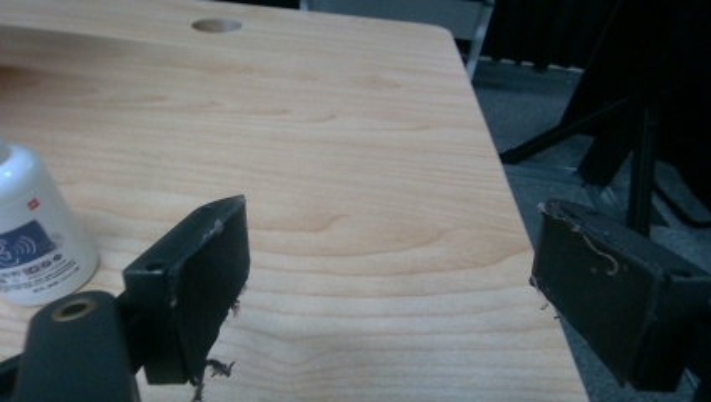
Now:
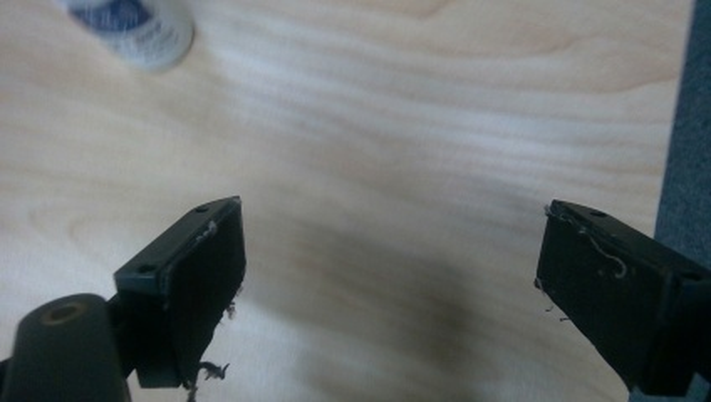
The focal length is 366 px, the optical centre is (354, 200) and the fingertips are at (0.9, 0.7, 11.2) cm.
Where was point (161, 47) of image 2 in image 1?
[57, 277]
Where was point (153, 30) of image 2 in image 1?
[51, 260]
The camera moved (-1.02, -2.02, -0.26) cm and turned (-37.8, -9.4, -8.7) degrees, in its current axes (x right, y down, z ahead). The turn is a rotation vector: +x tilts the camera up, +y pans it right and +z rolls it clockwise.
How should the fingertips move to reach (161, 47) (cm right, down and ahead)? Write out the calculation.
Same point in image 1: (57, 277)
Lens distortion: small
With the camera's turn undone = (57, 277) rotated by (37.8, 9.4, 8.7) degrees = (128, -17)
Disparity in y = -17 − 47 = -64 px
Pixels from centre = -17 − 200 = -217 px
Depth = (focal length × move down − pixels from centre × move ahead) ÷ disparity = (366 × (-2.02) − (-217) × (-0.26)) ÷ (-64) = (-739.32 − 56.42) ÷ (-64) = -795.74 ÷ (-64) = 12.4 cm
Right of the camera = (x − centre x) × depth ÷ focal length = (161 − 354) × 12.4 ÷ 366 = -6.5 cm
Down from the camera = (y − centre y) × depth ÷ focal length = (47 − 200) × 12.4 ÷ 366 = -5.2 cm
From the fingertips = (right, down, depth) − fingertips = (-6.5, -5.2, 12.4) − (0.9, 0.7, 11.2) = (-7.4, -5.9, 1.2) cm
Would the fingertips close on that exact spot? no
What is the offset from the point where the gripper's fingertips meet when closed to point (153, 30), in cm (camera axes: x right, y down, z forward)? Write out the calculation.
Same point in image 1: (51, 260)
Lens distortion: small
With the camera's turn undone = (51, 260) rotated by (37.8, 9.4, 8.7) degrees = (118, -38)
Disparity in y = -38 − 30 = -68 px
Pixels from centre = -38 − 200 = -238 px
Depth = (focal length × move down − pixels from centre × move ahead) ÷ disparity = (366 × (-2.02) − (-238) × (-0.26)) ÷ (-68) = (-739.32 − 61.88) ÷ (-68) = -801.2 ÷ (-68) = 11.8 cm
Right of the camera = (x − centre x) × depth ÷ focal length = (153 − 354) × 11.8 ÷ 366 = -6.5 cm
Down from the camera = (y − centre y) × depth ÷ focal length = (30 − 200) × 11.8 ÷ 366 = -5.5 cm
From the fingertips = (right, down, depth) − fingertips = (-6.5, -5.5, 11.8) − (0.9, 0.7, 11.2) = (-7.4, -6.2, 0.6) cm
Would the fingertips close on that exact spot? no
